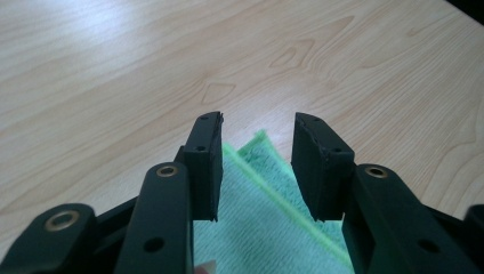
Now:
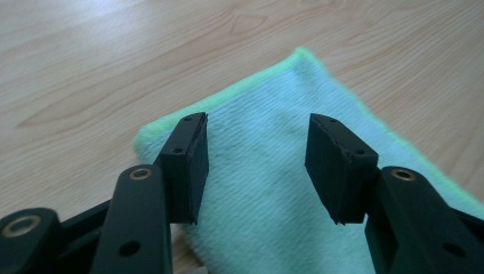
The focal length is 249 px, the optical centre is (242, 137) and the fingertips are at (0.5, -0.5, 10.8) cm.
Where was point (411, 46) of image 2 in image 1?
[370, 106]
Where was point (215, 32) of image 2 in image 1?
[186, 104]
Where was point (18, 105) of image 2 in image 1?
out of view
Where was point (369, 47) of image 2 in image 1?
[331, 109]
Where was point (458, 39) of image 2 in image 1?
[413, 96]
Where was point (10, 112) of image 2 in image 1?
out of view
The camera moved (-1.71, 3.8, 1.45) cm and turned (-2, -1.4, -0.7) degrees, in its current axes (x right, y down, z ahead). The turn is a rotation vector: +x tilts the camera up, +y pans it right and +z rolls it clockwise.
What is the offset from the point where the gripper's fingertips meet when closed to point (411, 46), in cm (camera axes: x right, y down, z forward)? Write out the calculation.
Match in image 1: (370, 106)
Lens distortion: small
Without the rotation = (370, 106) rotated by (2, 1.4, 0.7) degrees = (379, 98)
Disparity in y = 98 − 46 = 52 px
Pixels from centre = 98 − 137 = -39 px
Depth = (focal length × move down − pixels from centre × move ahead) ÷ disparity = (249 × 3.8 − (-39) × 1.45) ÷ 52 = (946.2 − (-56.55)) ÷ 52 = 1002.75 ÷ 52 = 19.3 cm
Right of the camera ≈ 13.3 cm
Down from the camera ≈ -7.1 cm
From the fingertips = (right, down, depth) − fingertips = (13.3, -7.1, 19.3) − (0.5, -0.5, 10.8) = (12.8, -6.6, 8.5) cm
Would closing now pinch that exact spot? no
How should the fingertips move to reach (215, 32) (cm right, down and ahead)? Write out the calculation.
Match in image 1: (186, 104)
Lens distortion: small
Without the rotation = (186, 104) rotated by (2, 1.4, 0.7) degrees = (193, 95)
Disparity in y = 95 − 32 = 63 px
Pixels from centre = 95 − 137 = -42 px
Depth = (focal length × move down − pixels from centre × move ahead) ÷ disparity = (249 × 3.8 − (-42) × 1.45) ÷ 63 = (946.2 − (-60.9)) ÷ 63 = 1007.1 ÷ 63 = 16.0 cm
Right of the camera = (x − centre x) × depth ÷ focal length = (215 − 242) × 16.0 ÷ 249 = -1.7 cm
Down from the camera = (y − centre y) × depth ÷ focal length = (32 − 137) × 16.0 ÷ 249 = -6.7 cm
From the fingertips = (right, down, depth) − fingertips = (-1.7, -6.7, 16.0) − (0.5, -0.5, 10.8) = (-2.2, -6.2, 5.2) cm
Would closing now pinch that exact spot? no
